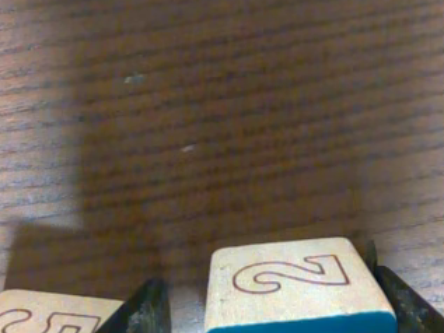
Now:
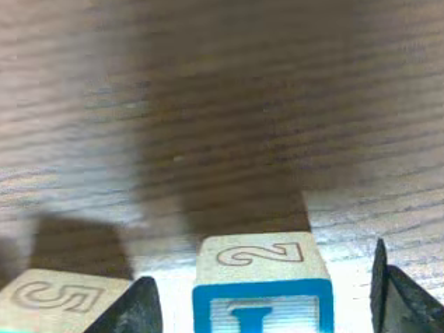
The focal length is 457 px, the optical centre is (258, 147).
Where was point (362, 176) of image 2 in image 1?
[420, 171]
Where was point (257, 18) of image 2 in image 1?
out of view
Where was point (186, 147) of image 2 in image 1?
[199, 134]
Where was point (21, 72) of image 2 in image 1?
out of view
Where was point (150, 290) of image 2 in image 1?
on the gripper
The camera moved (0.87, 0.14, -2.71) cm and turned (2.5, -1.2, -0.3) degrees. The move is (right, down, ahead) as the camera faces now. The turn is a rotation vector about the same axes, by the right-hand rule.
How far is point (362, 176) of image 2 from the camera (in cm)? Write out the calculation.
Same point in image 1: (420, 171)
Lens distortion: small
With the camera's turn undone = (420, 171) rotated by (-2.5, 1.2, 0.3) degrees = (431, 192)
Shift in x = 431 - 362 = 69 px
Pixels from centre = 431 - 258 = 173 px
Depth = (focal length × move right - pixels from centre × move ahead) / shift = (457 × 0.87 - 173 × (-2.71)) / 69 = (397.59 - (-468.83)) / 69 = 866.42 / 69 = 12.6 cm
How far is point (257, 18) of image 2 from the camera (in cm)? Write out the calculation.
Same point in image 1: out of view, so can't triangulate
Depth ≈ 11.6 cm
